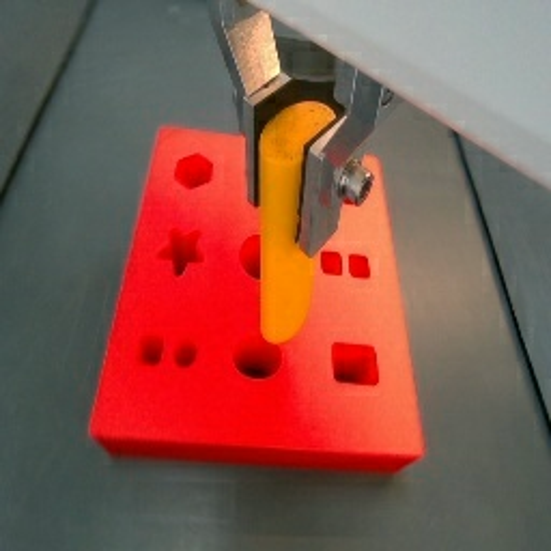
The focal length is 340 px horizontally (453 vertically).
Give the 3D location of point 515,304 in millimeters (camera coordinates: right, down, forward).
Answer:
(260, 21, 352)

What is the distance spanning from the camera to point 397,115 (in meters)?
0.47

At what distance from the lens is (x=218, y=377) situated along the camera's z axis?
0.24 metres

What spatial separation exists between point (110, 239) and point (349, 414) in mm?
259

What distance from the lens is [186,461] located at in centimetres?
26.3

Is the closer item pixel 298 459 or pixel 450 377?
pixel 298 459

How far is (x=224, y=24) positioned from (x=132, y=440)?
0.645 ft

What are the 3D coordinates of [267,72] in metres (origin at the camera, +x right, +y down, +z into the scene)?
(0.000, -0.058, 0.125)

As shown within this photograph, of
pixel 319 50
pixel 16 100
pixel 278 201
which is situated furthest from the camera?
pixel 319 50

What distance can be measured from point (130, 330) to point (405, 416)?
0.21m

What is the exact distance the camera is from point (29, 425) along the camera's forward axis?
261mm

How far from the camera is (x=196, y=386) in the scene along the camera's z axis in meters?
0.24

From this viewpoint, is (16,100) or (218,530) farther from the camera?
(16,100)

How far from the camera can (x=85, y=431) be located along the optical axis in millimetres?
263

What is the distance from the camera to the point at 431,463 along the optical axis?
28.2 centimetres

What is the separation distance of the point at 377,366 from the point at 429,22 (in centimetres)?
22.3

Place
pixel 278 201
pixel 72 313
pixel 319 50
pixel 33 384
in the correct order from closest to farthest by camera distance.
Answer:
pixel 278 201 → pixel 33 384 → pixel 72 313 → pixel 319 50

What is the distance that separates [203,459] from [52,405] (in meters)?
0.13

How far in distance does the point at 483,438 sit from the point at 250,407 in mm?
215

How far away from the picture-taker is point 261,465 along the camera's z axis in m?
0.27

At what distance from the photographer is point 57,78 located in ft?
1.41

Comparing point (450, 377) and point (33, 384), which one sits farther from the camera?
point (450, 377)

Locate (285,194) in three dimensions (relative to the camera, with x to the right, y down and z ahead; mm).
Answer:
(6, -23, 126)
